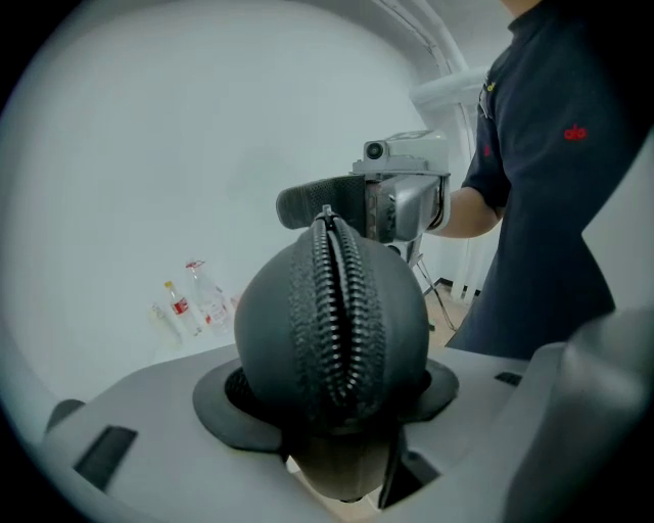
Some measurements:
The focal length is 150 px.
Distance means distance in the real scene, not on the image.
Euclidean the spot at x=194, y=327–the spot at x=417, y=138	84.4 centimetres
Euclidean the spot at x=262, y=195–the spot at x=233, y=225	15.8 centimetres
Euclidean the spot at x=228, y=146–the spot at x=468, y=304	450.4 centimetres
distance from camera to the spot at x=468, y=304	275.4 centimetres
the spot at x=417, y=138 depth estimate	11.5 centimetres
